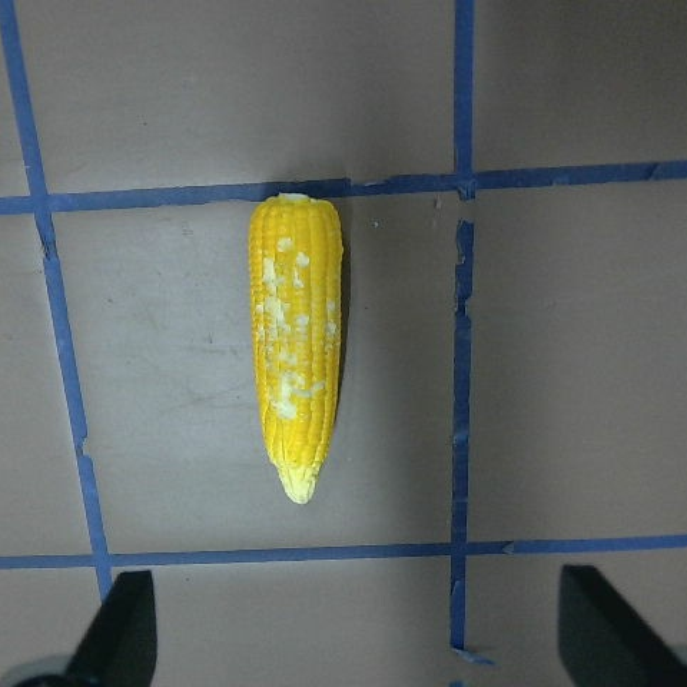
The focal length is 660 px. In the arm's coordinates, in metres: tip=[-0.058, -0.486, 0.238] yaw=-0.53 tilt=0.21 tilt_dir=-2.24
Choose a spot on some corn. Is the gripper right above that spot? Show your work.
Corn: pixel (296, 359)
Going straight down, the gripper lands at: (333, 334)
Gap right in the image ≈ -0.019 m
Gap up in the image ≈ -0.012 m
Image right, in the arm's axes = (cos(yaw), sin(yaw)) = (cos(-0.53), sin(-0.53)) = (0.863, -0.506)
Image up, in the arm's axes = (-sin(yaw), cos(yaw)) = (0.506, 0.863)
Move = gap right * image right + gap up * image up = -0.019 * (0.863, -0.506) + (-0.012) * (0.506, 0.863) = (-0.022, -0.001) m
Goal = tip + move = (-0.058, -0.486) + (-0.022, -0.001) = (-0.080, -0.487) m
Length of the move = sqrt((-0.022)^2 + (-0.001)^2) = 0.022 m
Lined up (within 0.02 m)? 0.022 >= 0.02, so no
